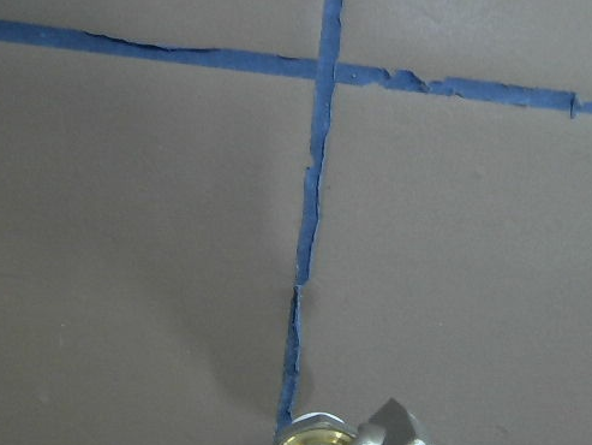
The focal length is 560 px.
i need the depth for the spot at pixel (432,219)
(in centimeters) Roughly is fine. approximately 27 cm
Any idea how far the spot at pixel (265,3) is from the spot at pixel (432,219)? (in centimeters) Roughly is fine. approximately 13 cm
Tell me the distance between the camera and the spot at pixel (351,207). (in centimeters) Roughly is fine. approximately 27 cm
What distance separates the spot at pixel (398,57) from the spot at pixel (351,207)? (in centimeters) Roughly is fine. approximately 8 cm
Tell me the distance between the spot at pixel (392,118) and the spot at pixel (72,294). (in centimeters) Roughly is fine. approximately 17 cm
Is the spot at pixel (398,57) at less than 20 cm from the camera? no
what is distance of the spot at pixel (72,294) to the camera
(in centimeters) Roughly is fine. approximately 26 cm
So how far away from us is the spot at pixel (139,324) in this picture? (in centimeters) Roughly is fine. approximately 26 cm
